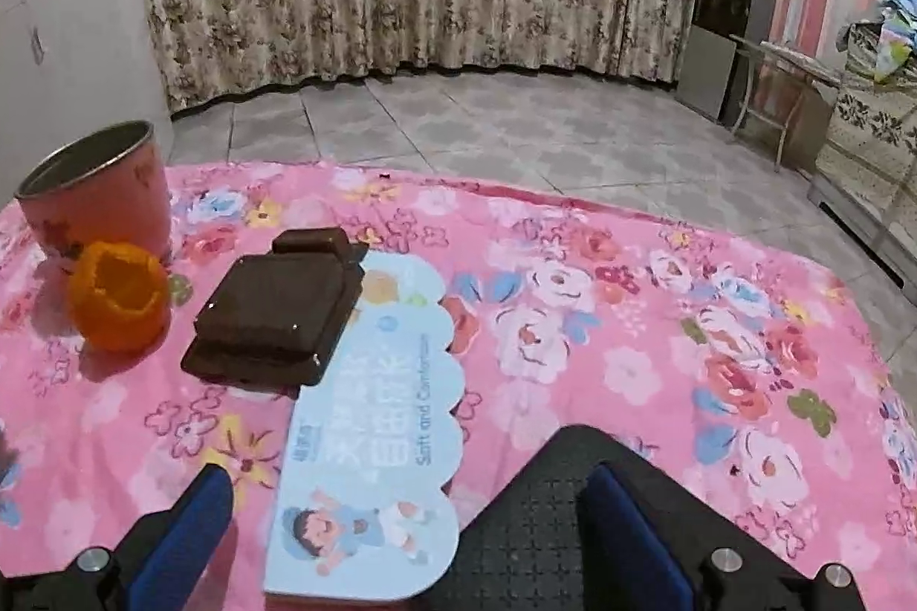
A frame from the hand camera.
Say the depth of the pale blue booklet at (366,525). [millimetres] 113
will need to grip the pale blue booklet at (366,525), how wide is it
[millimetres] 53
